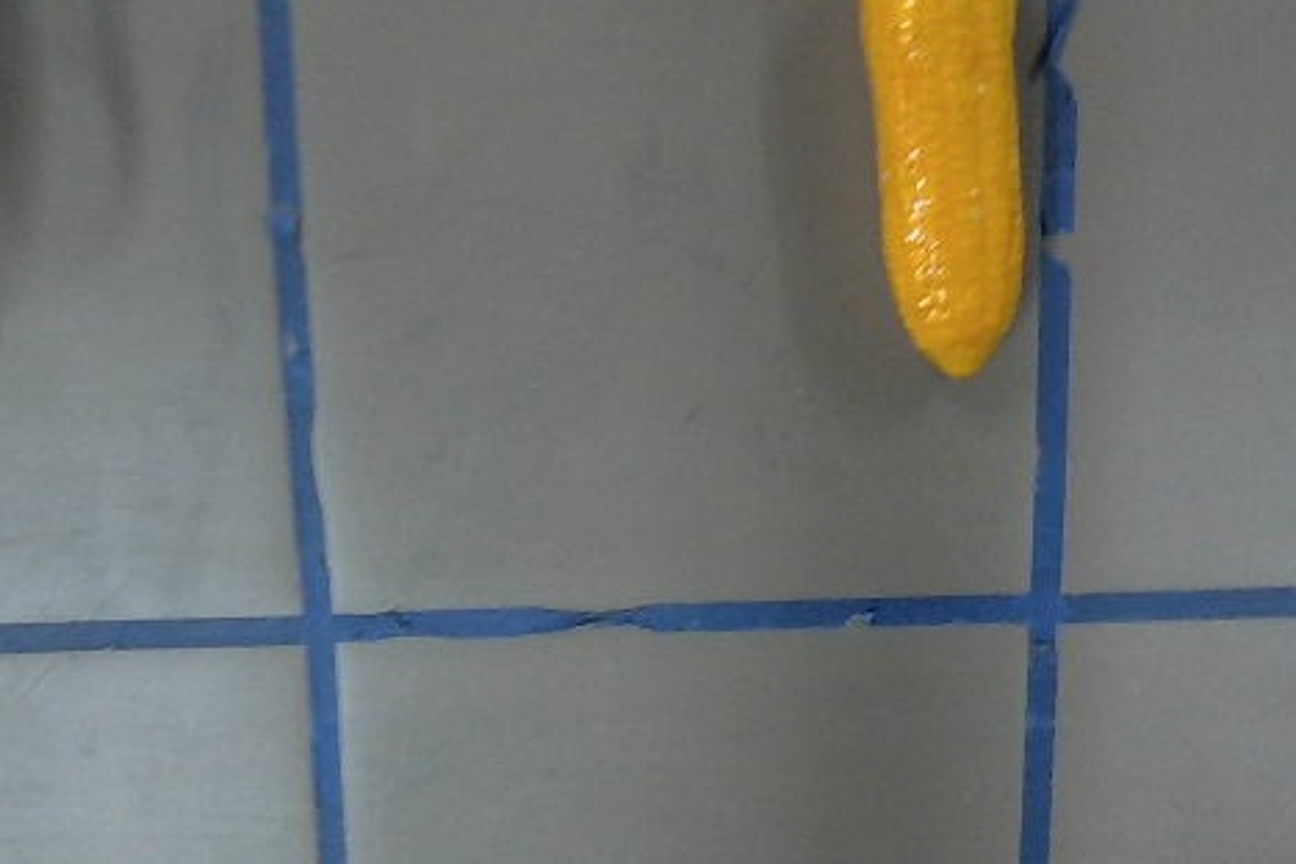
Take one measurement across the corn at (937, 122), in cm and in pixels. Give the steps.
Physical size ~ 3.8 cm
Edges: (877, 123), (1015, 122)
Apparent size = sqrt((1015 - 877)**2 + (123 - 122)**2) = 138 px
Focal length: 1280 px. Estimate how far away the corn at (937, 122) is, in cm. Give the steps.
Depth = focal length * physical size / apparent size = 1280 * 3.8 / 138 = 35.2 cm
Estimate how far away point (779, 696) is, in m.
0.423
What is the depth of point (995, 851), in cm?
43.2
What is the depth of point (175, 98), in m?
0.391
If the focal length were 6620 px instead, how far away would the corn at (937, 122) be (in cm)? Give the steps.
Depth = focal length * physical size / apparent size = 6620 * 3.8 / 138 = 182.3 cm
